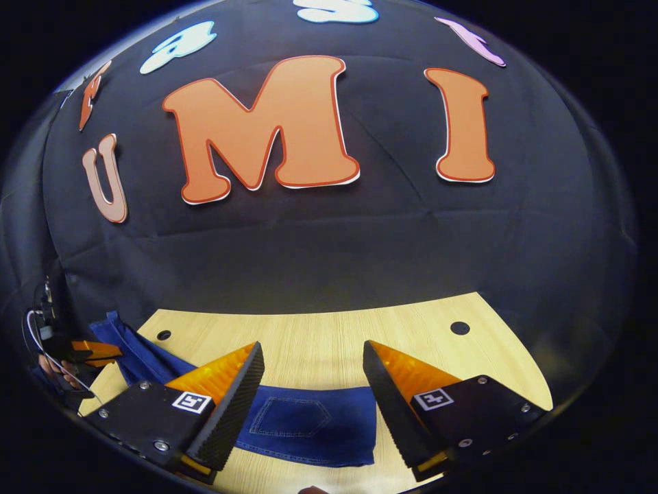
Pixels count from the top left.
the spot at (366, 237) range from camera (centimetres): 47
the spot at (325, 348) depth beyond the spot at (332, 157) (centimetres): 11
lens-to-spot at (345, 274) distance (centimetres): 53
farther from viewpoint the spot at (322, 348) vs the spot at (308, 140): spot at (322, 348)
